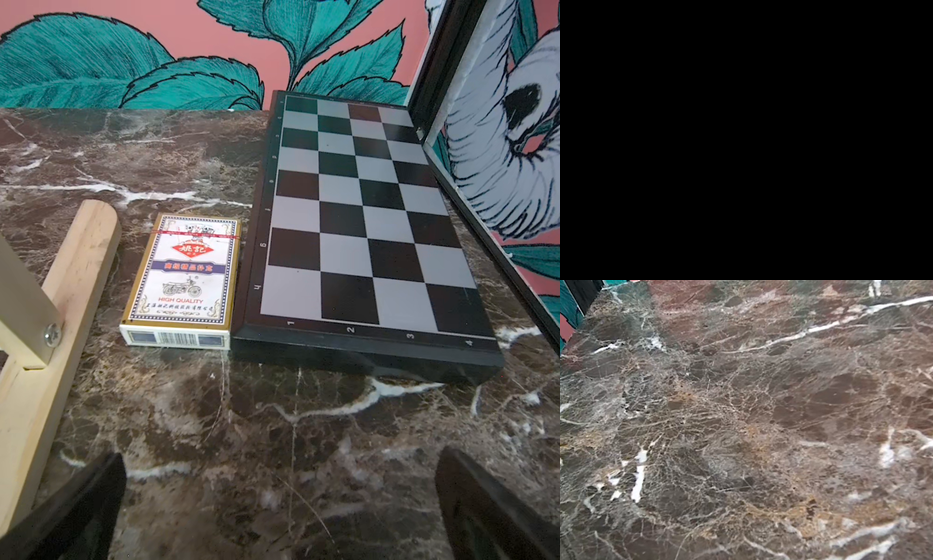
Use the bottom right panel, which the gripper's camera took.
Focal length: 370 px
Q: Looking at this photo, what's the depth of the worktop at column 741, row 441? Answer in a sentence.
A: The range from the camera to the worktop at column 741, row 441 is 9.3 inches.
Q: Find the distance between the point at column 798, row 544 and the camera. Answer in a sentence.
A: From where the picture was taken, the point at column 798, row 544 is about 7.1 inches away.
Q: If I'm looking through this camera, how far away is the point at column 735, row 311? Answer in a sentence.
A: Measured from the camera, the point at column 735, row 311 is 13.4 inches away.
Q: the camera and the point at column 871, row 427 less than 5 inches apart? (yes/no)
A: no
